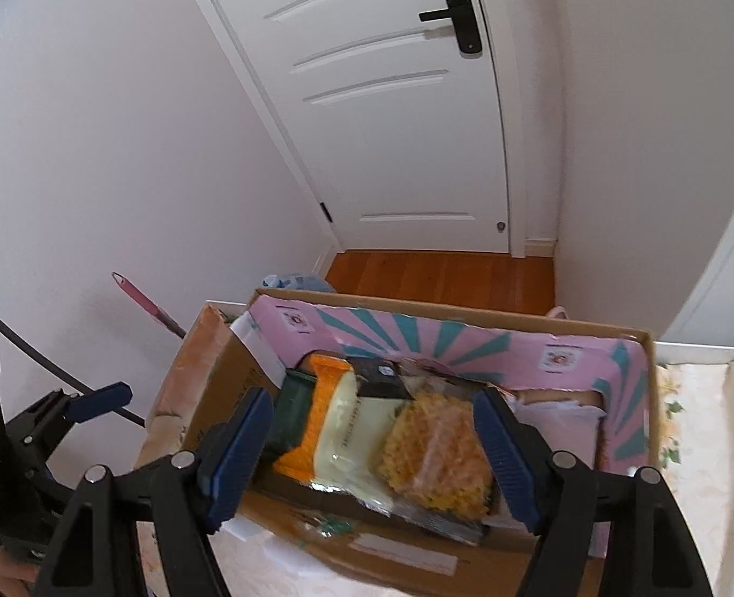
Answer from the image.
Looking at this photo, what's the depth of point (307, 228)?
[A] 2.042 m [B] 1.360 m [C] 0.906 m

B

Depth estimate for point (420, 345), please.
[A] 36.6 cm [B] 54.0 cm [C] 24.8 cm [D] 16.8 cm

C

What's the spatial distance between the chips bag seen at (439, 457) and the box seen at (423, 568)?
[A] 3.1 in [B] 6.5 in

A

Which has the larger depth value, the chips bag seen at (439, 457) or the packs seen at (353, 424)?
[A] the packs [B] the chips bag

A

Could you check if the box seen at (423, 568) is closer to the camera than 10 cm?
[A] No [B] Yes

A

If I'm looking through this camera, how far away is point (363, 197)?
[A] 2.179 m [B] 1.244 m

B

